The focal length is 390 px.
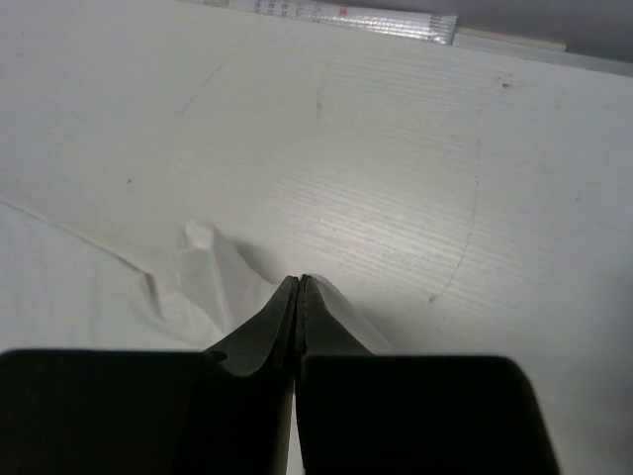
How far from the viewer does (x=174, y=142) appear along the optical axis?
0.324 meters

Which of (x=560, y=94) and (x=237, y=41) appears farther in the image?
(x=237, y=41)

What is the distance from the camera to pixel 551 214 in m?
0.247

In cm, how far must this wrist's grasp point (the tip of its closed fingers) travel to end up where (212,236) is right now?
11.8

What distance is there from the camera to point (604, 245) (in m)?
0.238

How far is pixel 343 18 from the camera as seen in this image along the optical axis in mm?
304

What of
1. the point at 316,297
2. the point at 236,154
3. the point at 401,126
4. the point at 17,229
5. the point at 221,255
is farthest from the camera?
the point at 17,229

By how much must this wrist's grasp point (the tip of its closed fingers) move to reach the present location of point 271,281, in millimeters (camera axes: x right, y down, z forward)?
(-27, 12, 139)

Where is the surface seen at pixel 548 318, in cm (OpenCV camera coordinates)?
(14.6, 4.7, 24.1)

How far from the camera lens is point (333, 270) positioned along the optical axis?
27.8 centimetres

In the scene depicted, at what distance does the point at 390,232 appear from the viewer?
271 millimetres

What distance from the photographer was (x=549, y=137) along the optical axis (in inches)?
9.97

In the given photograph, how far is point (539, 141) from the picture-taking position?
0.834 feet

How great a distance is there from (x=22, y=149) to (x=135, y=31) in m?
0.156

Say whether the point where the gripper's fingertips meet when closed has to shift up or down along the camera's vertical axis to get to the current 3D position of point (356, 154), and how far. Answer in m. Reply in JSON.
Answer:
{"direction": "up", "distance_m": 0.081}

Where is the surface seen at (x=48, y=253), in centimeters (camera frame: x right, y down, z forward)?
(-24.0, 0.9, 34.3)

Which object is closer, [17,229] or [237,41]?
[237,41]

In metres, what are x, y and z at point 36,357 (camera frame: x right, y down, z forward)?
(-0.025, 0.010, 0.034)

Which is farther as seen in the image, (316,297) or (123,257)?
(123,257)

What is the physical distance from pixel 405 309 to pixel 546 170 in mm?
130

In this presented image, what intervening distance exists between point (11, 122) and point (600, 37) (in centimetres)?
50.1

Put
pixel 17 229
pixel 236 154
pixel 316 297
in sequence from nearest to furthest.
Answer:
1. pixel 316 297
2. pixel 236 154
3. pixel 17 229

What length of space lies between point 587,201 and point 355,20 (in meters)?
0.213

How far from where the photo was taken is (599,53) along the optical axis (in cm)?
26.3

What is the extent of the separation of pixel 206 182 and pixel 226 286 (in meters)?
0.099

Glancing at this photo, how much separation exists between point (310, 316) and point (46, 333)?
1.096 ft

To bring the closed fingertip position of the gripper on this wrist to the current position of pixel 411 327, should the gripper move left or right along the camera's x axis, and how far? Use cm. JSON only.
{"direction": "right", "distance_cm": 7.0}
